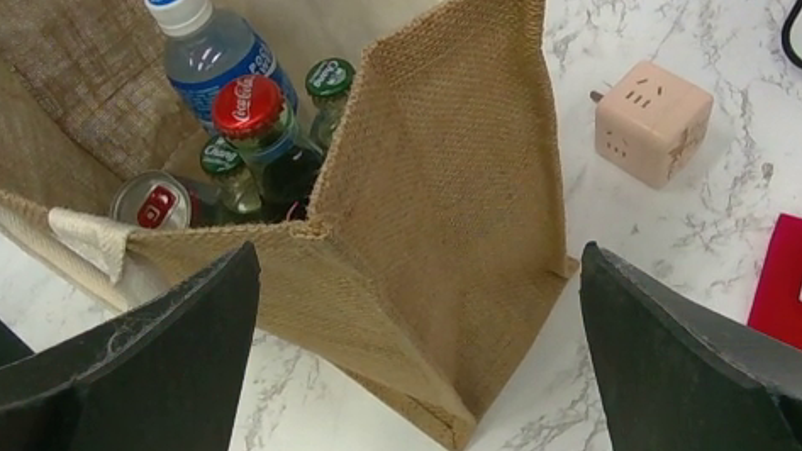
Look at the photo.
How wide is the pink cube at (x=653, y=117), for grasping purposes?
~0.075m.
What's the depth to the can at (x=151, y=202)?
~0.372m.
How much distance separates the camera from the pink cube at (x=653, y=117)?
~0.429m.
